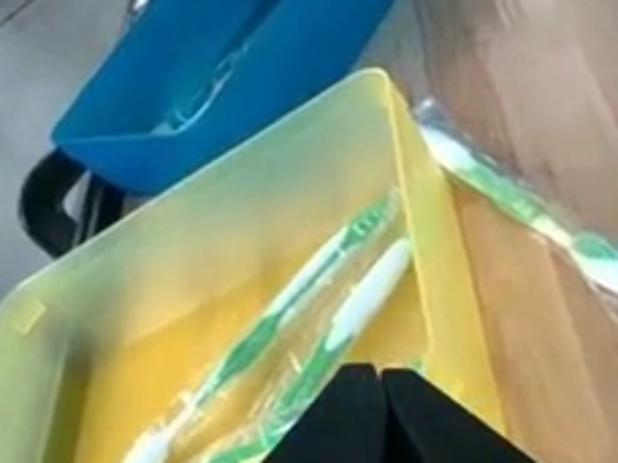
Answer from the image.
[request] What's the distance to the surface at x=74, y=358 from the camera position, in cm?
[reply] approximately 50.0 centimeters
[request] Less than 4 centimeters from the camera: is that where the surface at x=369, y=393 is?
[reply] no
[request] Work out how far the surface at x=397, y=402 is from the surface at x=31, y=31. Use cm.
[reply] approximately 495.2 centimeters
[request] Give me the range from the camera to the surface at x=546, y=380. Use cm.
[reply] approximately 31.4 centimeters
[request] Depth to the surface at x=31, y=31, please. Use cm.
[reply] approximately 469.2 centimeters
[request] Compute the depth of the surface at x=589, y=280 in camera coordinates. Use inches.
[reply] approximately 13.0 inches
